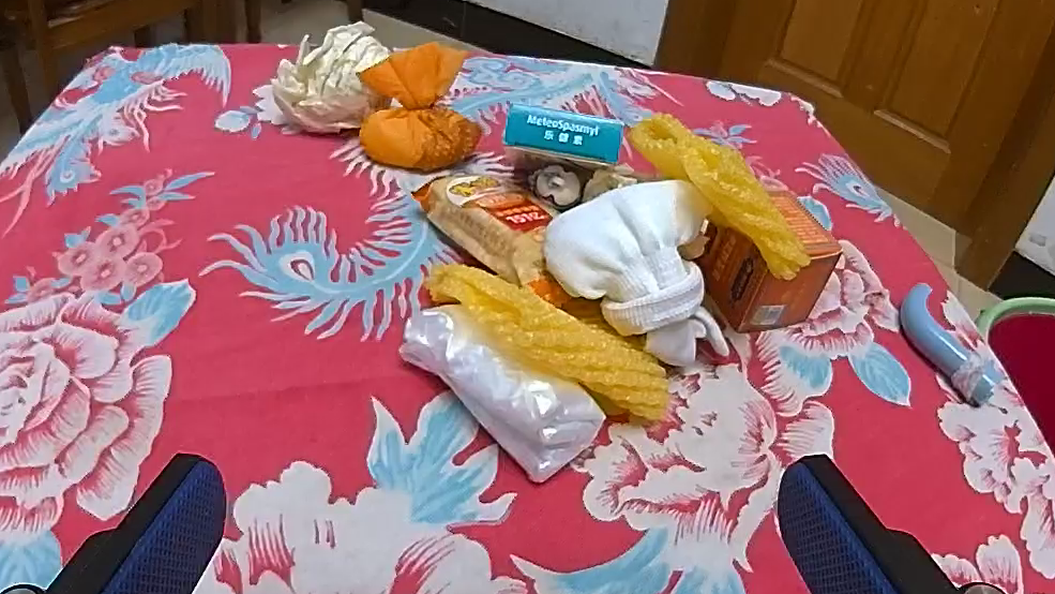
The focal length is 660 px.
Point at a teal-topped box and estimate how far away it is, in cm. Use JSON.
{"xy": [585, 137], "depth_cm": 27.3}
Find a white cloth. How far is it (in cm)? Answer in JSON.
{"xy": [615, 254], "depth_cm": 23.4}
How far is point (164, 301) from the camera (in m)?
0.26
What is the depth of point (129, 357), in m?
0.23
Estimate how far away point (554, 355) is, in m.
0.22
